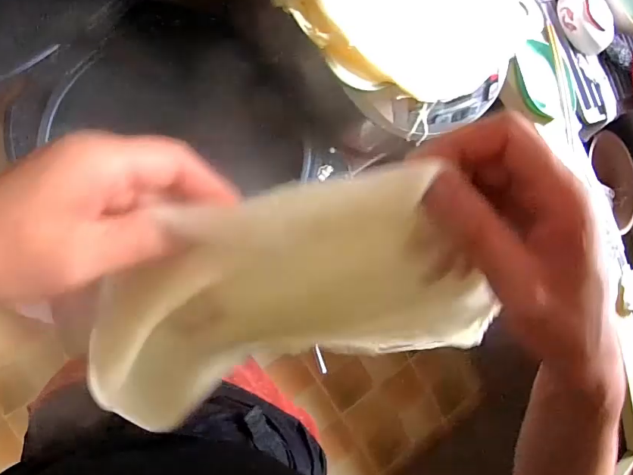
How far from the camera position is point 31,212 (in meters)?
0.147

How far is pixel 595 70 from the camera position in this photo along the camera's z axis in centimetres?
78.6

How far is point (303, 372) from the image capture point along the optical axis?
1364 millimetres

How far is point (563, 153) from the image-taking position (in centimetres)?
74.9

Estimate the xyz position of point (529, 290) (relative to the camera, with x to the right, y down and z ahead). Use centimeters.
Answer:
(9.2, 2.2, 18.3)

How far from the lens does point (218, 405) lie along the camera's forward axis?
437mm

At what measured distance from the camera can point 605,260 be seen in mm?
770

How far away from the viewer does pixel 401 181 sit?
0.620 ft

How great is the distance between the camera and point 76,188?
0.526 feet

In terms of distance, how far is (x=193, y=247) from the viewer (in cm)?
19.8

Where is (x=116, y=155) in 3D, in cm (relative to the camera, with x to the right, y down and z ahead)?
(-8.0, -3.3, 17.4)
